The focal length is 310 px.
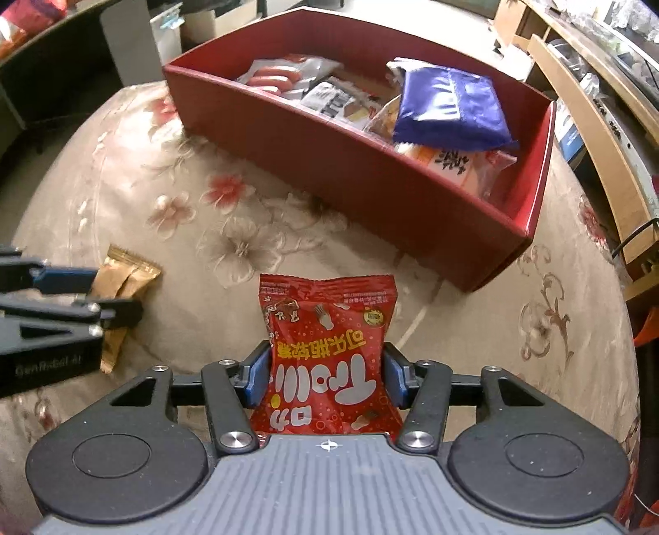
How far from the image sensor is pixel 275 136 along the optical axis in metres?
0.17

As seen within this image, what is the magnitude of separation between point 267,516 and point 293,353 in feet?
0.30

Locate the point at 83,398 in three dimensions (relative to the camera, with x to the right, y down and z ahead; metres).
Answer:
(-0.157, 0.077, 0.138)

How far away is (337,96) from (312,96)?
0.068ft

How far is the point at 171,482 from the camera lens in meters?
0.04

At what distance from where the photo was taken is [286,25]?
240mm

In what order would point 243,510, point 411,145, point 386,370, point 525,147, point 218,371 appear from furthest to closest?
point 525,147 > point 411,145 > point 386,370 > point 218,371 > point 243,510

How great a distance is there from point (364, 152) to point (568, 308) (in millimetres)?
183

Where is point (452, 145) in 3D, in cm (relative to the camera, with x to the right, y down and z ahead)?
(7.1, -7.6, 15.4)

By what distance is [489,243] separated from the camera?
0.13 metres

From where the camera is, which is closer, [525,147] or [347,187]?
[347,187]

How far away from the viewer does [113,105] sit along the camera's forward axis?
26.0 centimetres

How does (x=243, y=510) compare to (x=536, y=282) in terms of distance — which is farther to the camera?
(x=536, y=282)

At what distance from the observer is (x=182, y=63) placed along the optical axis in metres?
0.19

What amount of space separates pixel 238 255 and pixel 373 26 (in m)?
0.25

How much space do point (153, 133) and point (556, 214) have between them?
0.37 metres

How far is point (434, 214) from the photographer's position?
143 mm

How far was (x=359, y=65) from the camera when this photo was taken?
0.864 ft

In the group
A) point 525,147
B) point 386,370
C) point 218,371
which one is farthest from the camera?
point 525,147

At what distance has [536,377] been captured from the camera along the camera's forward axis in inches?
6.14

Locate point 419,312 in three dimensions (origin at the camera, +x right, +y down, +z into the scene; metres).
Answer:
(0.053, 0.020, 0.173)

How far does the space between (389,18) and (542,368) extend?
165.5cm

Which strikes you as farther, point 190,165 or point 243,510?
point 190,165
